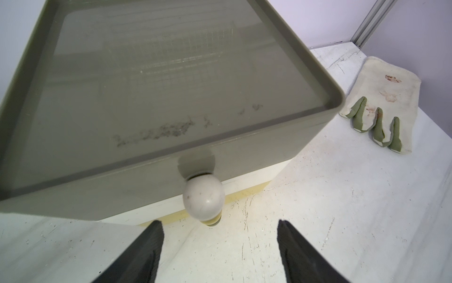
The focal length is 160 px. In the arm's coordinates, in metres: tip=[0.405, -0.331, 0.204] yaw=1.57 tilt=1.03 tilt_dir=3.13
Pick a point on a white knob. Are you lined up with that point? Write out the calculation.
White knob: pixel (204, 199)
Where the gripper would land if it went straight down: (219, 239)
Error right in the picture ≈ -0.011 m
Error up in the picture ≈ 0.015 m
Picture right, in the arm's axes = (cos(yaw), sin(yaw)) = (cos(1.57), sin(1.57)) = (0.001, 1.000)
Picture up, in the arm's axes = (-sin(yaw), cos(yaw)) = (-1.000, 0.001)
Move = error right × picture right + error up × picture up = -0.011 × (0.001, 1.000) + 0.015 × (-1.000, 0.001) = (-0.015, -0.011) m
Target = tip + move = (0.405, -0.331) + (-0.015, -0.011) = (0.390, -0.342) m
Distance to move = √((-0.015)² + (-0.011)²) = 0.019 m
Lined up (within 0.02 m)? 0.019 < 0.02, so yes
